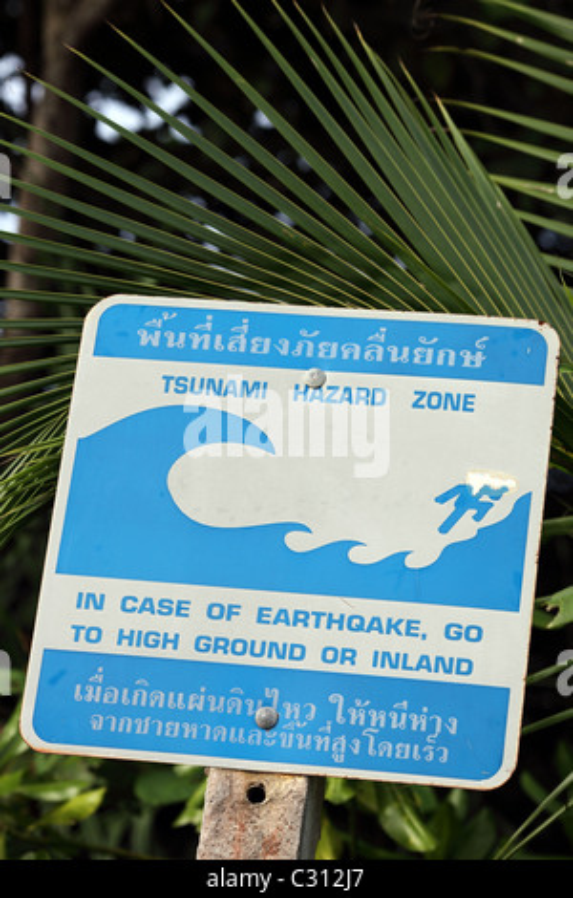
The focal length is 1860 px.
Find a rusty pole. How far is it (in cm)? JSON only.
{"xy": [260, 816], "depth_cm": 175.2}
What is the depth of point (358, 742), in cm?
171.8
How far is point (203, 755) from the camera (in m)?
1.730
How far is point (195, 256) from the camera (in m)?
2.213
